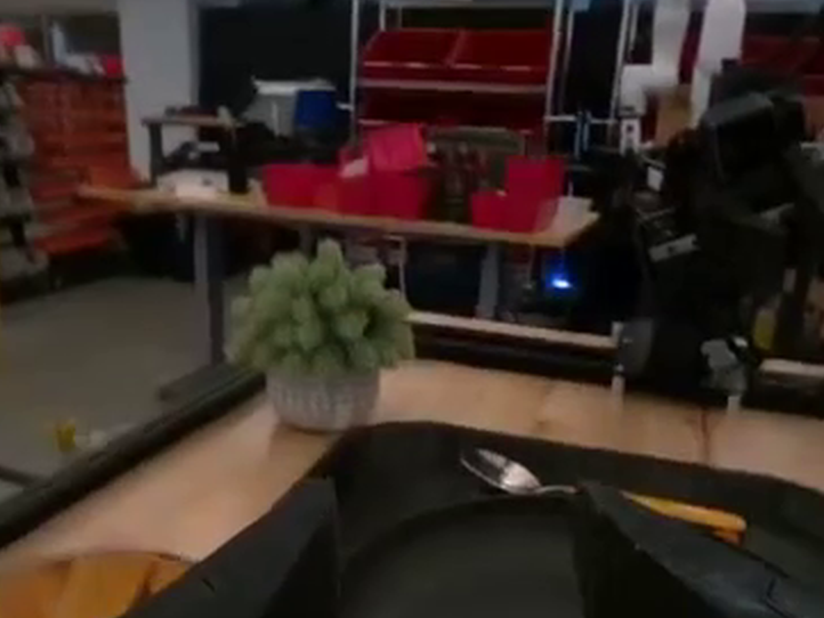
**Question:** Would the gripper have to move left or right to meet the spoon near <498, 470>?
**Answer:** right

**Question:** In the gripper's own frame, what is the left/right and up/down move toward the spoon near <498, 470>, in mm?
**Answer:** 55 mm to the right / 176 mm down

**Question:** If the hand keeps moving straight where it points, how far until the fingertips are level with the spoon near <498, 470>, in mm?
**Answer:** ~382 mm

